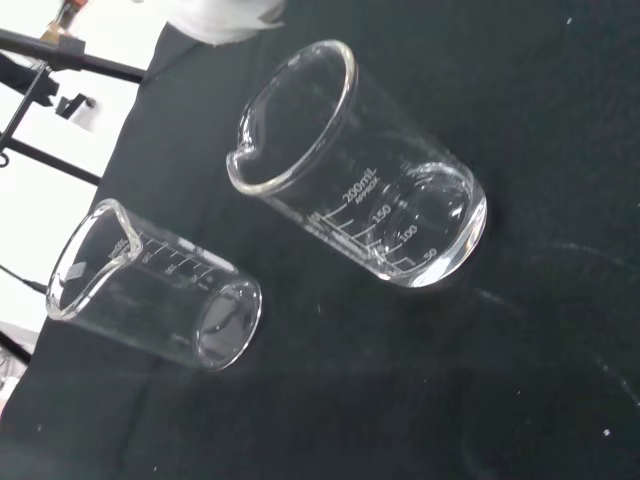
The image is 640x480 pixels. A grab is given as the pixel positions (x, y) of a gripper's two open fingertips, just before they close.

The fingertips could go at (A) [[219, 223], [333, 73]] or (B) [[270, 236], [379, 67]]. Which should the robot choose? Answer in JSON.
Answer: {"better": "B", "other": "slips"}

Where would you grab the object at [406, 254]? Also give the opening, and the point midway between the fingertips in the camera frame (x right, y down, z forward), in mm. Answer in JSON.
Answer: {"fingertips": [[264, 234], [397, 62]], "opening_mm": 89, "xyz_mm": [3, -37, 252]}

